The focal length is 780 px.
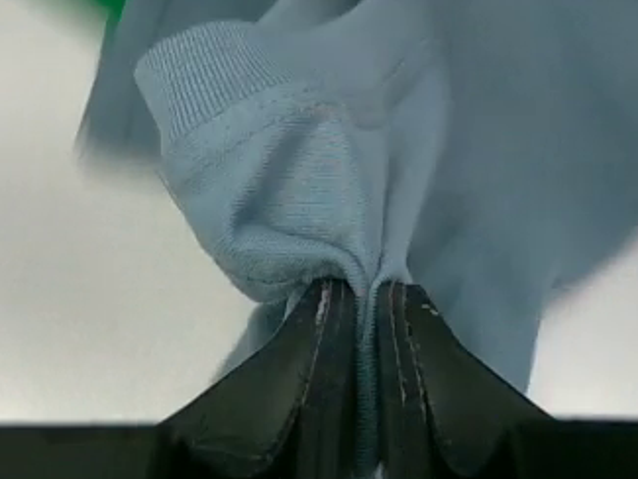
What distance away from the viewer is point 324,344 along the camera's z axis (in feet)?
0.348

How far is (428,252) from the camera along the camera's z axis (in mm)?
367

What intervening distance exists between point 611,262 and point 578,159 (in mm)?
59

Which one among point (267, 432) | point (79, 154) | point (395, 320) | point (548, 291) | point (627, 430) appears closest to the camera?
point (627, 430)

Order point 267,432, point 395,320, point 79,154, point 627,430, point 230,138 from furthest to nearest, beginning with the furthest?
point 79,154
point 230,138
point 395,320
point 267,432
point 627,430

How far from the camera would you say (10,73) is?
1.398 ft

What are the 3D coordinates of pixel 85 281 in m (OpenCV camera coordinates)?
(-0.120, 0.021, 0.409)

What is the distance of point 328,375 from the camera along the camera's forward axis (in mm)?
101

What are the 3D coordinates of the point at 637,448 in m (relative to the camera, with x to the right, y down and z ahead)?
(0.014, 0.009, 0.033)

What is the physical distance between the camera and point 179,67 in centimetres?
15.4

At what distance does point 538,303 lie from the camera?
0.379 meters

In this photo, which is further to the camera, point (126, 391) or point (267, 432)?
point (126, 391)

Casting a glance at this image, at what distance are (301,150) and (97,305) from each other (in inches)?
11.15

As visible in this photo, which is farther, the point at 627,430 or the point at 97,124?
the point at 97,124

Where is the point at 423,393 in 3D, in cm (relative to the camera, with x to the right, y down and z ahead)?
(1.2, 1.8, 9.0)

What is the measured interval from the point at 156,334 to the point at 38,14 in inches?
7.48

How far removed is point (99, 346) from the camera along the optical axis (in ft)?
1.325

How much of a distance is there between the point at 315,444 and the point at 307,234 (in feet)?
0.191

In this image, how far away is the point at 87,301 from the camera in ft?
1.336

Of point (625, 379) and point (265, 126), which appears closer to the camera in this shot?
point (265, 126)

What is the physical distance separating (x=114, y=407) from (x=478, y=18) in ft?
0.894

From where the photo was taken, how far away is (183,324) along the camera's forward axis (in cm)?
40.5

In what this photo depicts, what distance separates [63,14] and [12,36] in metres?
0.030
